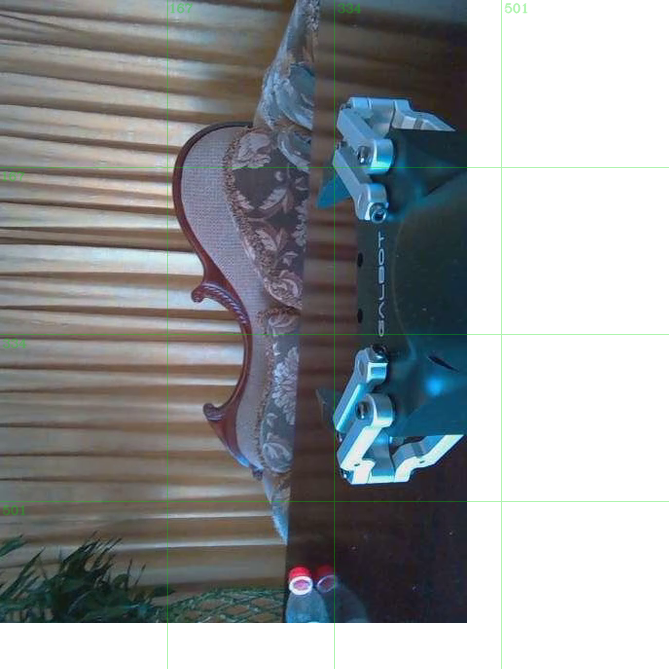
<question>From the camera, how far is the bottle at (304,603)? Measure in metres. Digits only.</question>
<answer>0.5</answer>
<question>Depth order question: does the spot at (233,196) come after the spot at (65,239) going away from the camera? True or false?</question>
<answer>false</answer>
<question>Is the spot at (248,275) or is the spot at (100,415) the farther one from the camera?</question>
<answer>spot at (100,415)</answer>
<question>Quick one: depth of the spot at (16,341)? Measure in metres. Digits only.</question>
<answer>2.2</answer>
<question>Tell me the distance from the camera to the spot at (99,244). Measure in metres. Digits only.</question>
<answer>2.2</answer>
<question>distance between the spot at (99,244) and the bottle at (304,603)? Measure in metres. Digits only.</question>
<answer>2.1</answer>
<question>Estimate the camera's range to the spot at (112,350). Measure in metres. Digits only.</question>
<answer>2.3</answer>
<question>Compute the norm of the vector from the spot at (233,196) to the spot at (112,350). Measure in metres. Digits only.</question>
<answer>1.3</answer>
